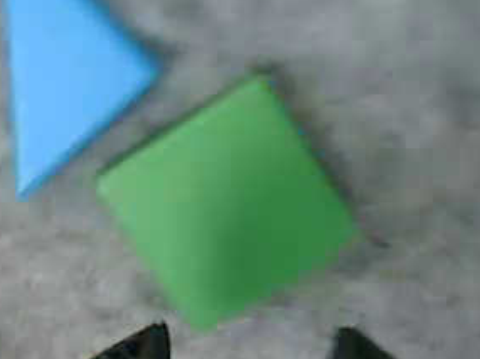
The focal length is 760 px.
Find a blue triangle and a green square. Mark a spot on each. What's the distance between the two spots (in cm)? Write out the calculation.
Blue triangle: pixel (64, 44), depth ≈ 12.6 cm
Green square: pixel (228, 199), depth ≈ 13.8 cm
Gap in the image plane ≈ 3.7 cm
Depth gap = 13.8 - 12.6 = 1.2 cm
Distance = √(gap in the image plane² + depth gap²) = √(3.7² + 1.2²) = 3.9 cm
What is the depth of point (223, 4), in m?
0.13
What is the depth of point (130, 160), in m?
0.14
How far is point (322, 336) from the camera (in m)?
0.15
